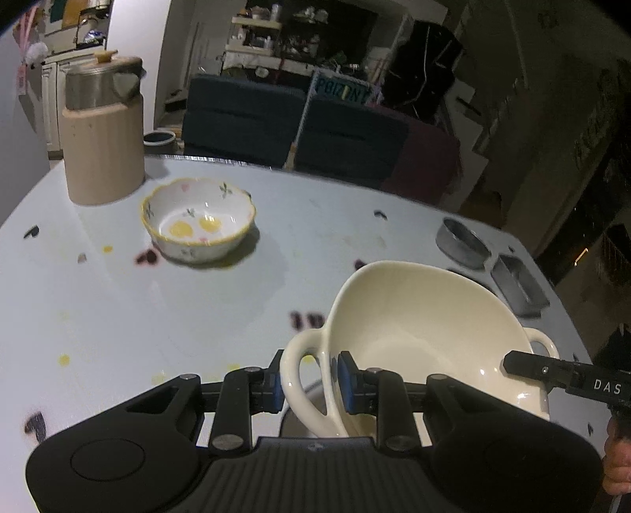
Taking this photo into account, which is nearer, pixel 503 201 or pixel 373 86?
pixel 373 86

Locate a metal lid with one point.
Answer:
(95, 88)

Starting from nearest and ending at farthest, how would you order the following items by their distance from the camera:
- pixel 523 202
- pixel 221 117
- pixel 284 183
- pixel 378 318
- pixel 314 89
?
pixel 378 318 < pixel 284 183 < pixel 221 117 < pixel 314 89 < pixel 523 202

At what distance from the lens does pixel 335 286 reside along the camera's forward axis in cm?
38.4

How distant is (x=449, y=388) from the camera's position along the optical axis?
86 millimetres

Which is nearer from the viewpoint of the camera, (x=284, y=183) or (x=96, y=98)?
(x=96, y=98)

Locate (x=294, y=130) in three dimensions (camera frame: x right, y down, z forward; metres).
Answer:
(-0.062, -0.484, 0.807)

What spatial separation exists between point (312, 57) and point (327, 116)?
4.021ft

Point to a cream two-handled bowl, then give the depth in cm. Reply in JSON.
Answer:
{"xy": [414, 332], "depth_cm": 21.4}

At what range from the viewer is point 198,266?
33.8 cm

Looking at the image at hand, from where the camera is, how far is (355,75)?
1.587m

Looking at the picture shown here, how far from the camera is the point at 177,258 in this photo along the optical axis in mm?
325

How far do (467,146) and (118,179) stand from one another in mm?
2399

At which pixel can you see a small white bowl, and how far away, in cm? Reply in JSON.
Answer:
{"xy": [199, 219], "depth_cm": 37.9}

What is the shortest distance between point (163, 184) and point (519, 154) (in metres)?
2.941

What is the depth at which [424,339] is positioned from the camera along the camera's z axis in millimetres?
214

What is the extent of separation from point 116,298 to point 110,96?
26.9 cm

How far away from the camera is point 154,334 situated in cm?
26.5

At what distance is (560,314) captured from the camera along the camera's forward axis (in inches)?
21.40

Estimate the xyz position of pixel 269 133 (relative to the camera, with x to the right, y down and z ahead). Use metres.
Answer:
(-0.141, -0.482, 0.818)
